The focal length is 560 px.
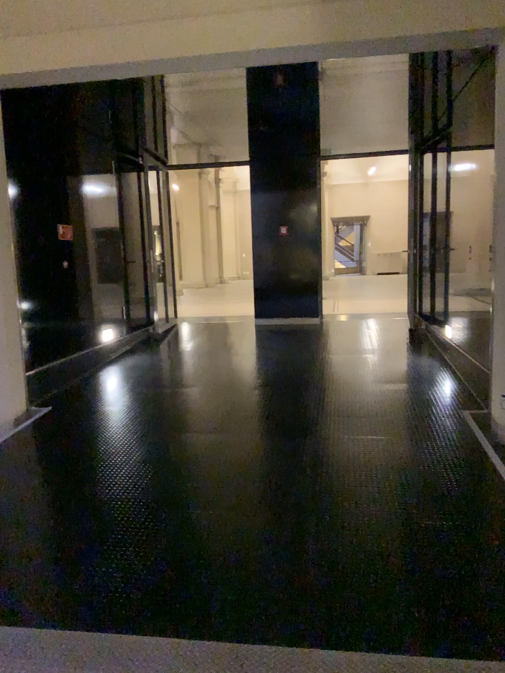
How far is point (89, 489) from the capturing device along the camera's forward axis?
11.2 ft

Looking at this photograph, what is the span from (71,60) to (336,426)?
3.46 meters

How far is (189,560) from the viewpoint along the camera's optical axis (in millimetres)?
2691

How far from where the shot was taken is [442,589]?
2.38 metres

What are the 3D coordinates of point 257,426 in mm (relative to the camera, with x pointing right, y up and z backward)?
(49, -739, -4273)

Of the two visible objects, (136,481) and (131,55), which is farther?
(131,55)

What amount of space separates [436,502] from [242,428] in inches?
63.0

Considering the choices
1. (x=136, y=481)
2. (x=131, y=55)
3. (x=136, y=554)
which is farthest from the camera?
(x=131, y=55)

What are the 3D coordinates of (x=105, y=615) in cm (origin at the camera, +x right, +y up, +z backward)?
(-61, -119, -233)

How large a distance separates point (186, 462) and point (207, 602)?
1.42 metres

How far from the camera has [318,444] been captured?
3914 millimetres

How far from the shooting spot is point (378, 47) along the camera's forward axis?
13.3 ft

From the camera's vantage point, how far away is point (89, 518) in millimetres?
3102

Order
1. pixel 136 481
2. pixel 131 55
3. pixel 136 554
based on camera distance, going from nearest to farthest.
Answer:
pixel 136 554 < pixel 136 481 < pixel 131 55

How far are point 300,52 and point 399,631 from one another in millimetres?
3737

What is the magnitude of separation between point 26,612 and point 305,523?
1382 millimetres

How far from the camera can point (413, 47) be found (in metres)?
4.02

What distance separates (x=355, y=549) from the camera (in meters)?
2.69

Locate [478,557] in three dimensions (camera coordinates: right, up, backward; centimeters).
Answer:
(105, -105, -258)

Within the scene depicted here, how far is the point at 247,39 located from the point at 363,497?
329 cm

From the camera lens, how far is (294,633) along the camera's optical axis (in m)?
2.13
